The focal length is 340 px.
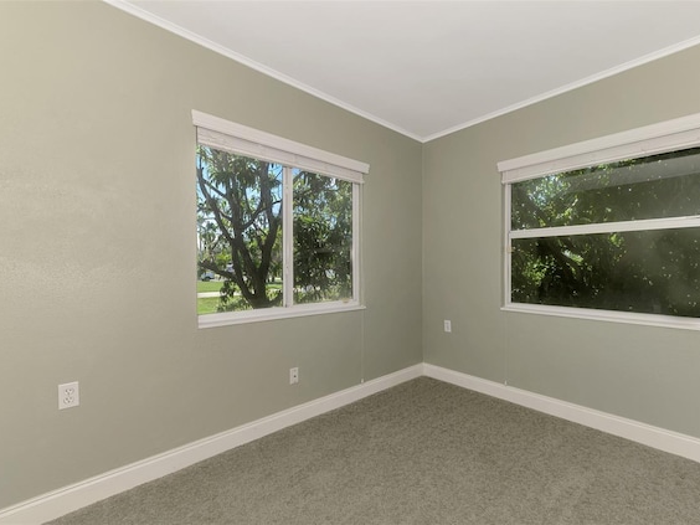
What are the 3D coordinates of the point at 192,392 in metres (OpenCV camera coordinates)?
(-0.95, 0.79, 2.08)

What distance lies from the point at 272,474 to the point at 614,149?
309cm

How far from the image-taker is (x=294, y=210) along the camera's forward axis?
268 cm

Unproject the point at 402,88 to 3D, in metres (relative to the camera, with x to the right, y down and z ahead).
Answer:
(0.41, -1.34, 2.61)

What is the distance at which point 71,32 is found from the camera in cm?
170

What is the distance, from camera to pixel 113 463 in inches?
71.5

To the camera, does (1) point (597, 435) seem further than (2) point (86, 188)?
Yes

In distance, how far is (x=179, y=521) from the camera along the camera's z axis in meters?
1.60

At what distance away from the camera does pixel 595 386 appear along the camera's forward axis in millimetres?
2418

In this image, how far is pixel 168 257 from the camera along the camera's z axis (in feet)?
6.54

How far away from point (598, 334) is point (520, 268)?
78 cm

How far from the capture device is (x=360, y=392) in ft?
9.83

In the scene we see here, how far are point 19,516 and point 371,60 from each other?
9.98ft

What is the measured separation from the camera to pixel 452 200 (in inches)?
132

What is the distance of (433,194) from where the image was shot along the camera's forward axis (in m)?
3.51

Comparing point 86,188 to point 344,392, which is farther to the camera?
point 344,392

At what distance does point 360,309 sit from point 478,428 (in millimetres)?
1294

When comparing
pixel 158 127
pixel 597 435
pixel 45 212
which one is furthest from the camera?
pixel 597 435

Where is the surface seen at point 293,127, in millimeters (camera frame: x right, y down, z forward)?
(-420, -1013, 2555)

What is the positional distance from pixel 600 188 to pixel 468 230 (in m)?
1.06

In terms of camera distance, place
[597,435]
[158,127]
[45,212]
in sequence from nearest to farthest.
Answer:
[45,212] < [158,127] < [597,435]

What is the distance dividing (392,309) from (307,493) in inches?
71.9

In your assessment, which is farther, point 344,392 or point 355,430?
point 344,392
